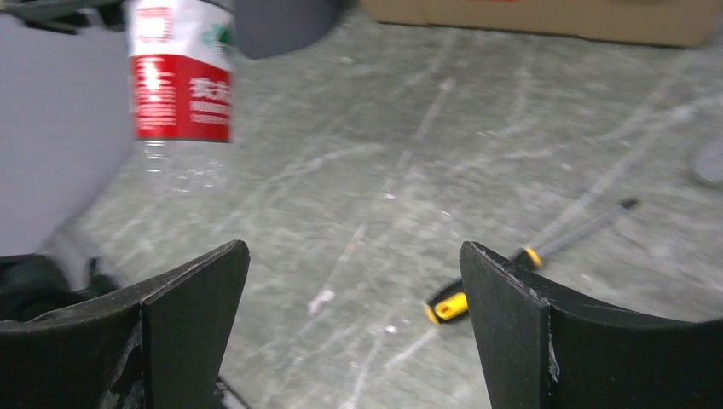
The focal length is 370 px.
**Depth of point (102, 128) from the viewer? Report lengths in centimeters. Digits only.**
62.9

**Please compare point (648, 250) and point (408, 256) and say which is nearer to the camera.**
point (648, 250)

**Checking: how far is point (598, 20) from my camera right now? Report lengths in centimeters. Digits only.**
37.4

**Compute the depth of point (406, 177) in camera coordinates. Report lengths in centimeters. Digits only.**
41.3

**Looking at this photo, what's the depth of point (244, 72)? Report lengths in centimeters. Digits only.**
64.8

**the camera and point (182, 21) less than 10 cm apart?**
no

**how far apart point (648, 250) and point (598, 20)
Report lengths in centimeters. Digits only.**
23.9

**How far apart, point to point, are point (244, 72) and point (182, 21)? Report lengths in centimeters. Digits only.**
45.1

